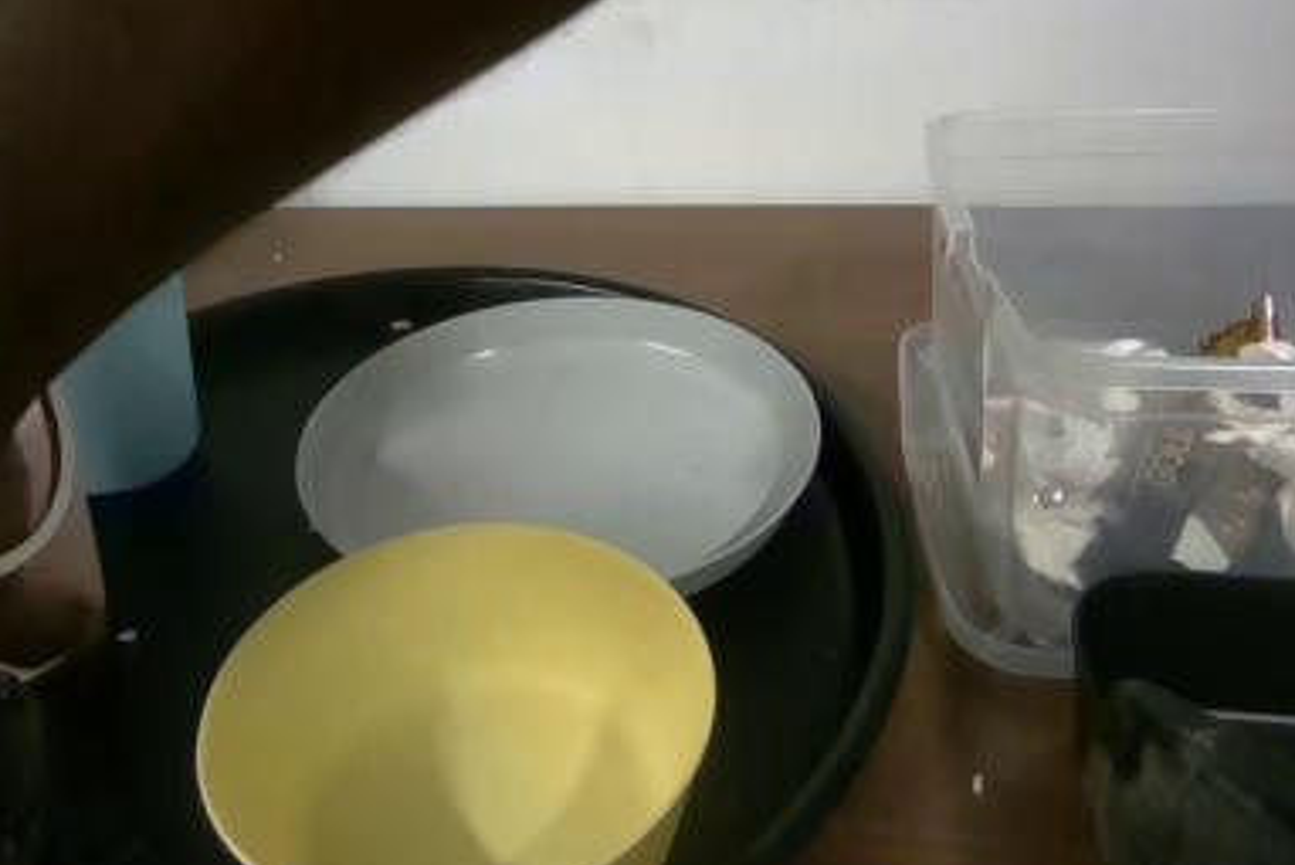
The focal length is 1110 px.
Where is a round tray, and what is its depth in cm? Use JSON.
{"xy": [208, 541], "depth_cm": 39.2}
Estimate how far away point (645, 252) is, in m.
0.575
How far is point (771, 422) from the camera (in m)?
0.412
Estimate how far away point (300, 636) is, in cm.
28.0
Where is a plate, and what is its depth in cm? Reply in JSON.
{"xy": [608, 418], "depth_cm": 43.6}
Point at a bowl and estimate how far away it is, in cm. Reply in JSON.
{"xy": [466, 693], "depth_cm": 30.6}
